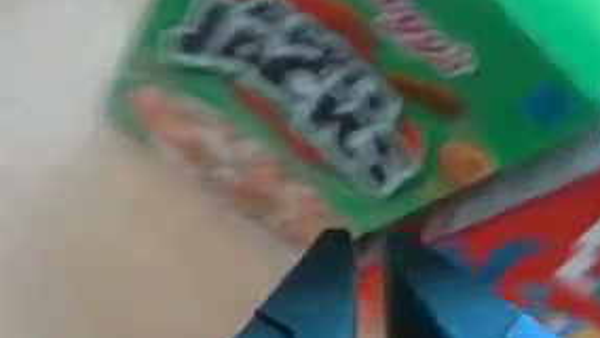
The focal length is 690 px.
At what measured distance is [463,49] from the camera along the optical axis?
10.9cm

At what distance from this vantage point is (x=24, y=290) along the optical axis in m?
0.170

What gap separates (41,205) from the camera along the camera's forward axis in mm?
178

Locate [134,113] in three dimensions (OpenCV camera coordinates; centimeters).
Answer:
(-4.4, -1.5, 18.5)

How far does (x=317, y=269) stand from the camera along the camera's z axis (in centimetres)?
8.9

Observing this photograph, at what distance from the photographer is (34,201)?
6.99 inches

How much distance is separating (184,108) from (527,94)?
0.288ft

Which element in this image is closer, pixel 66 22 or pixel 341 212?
pixel 341 212

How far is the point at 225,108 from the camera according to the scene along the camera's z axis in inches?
6.24

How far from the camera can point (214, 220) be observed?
0.197m

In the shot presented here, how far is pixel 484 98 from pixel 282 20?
0.039m

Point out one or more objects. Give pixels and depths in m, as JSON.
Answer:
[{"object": "green box", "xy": [364, 77], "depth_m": 0.125}]

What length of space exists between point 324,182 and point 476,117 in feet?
0.164

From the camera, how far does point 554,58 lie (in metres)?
0.101

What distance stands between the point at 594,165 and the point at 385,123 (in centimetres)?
3.8

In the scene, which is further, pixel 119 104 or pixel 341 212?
pixel 119 104

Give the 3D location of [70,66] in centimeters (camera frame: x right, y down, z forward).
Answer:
(-6.4, -2.9, 19.3)

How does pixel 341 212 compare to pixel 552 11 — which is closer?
pixel 552 11
